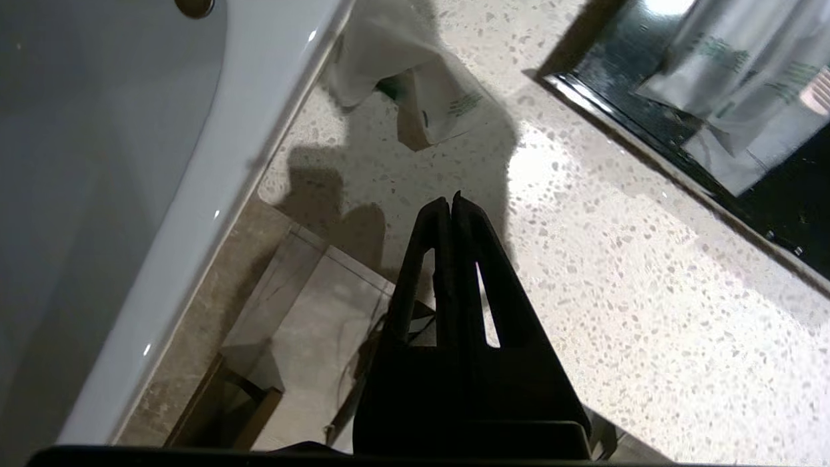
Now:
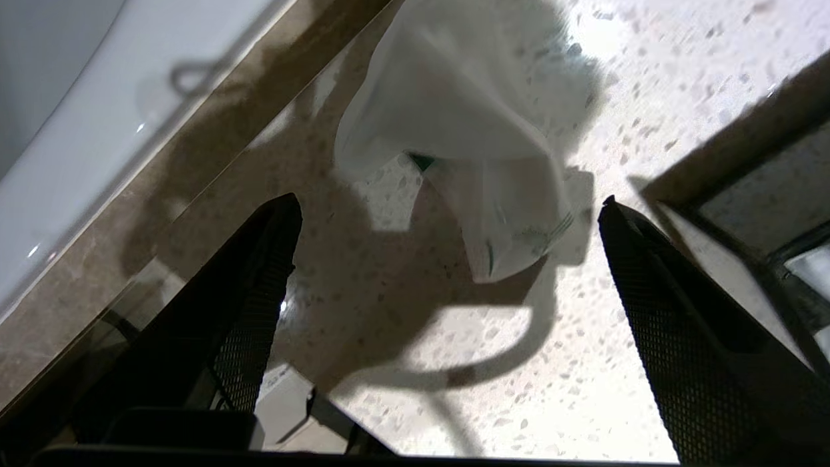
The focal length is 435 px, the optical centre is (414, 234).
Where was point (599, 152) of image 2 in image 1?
[498, 60]
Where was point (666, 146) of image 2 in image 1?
[539, 45]
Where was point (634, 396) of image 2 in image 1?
[587, 227]
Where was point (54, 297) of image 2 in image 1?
[196, 326]
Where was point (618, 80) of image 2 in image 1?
[494, 15]
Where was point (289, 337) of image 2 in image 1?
[345, 232]
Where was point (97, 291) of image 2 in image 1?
[224, 315]
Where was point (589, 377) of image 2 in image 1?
[549, 219]
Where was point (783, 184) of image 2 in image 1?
[619, 44]
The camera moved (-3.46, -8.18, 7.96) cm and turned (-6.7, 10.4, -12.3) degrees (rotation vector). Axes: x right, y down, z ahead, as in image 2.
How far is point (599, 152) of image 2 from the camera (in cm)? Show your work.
Same point in image 1: (498, 60)
Lens distortion: small
Without the rotation = (498, 60) rotated by (6.7, -10.4, 12.3) degrees = (462, 18)
Parallax in x = 462 - 599 = -137 px
Pixels from centre = 462 - 414 = 48 px
Depth = (focal length · move right - pixels from centre · move ahead) / parallax = (435 · (-3.46) - 48 · 7.96) / (-137) = (-1505.1 - 382.08) / (-137) = -1887.18 / (-137) = 13.8 cm
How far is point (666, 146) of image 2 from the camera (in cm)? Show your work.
Same point in image 1: (539, 45)
Lens distortion: small
Without the rotation = (539, 45) rotated by (6.7, -10.4, 12.3) degrees = (505, 15)
Parallax in x = 505 - 666 = -161 px
Pixels from centre = 505 - 414 = 91 px
Depth = (focal length · move right - pixels from centre · move ahead) / parallax = (435 · (-3.46) - 91 · 7.96) / (-161) = (-1505.1 - 724.36) / (-161) = -2229.46 / (-161) = 13.8 cm
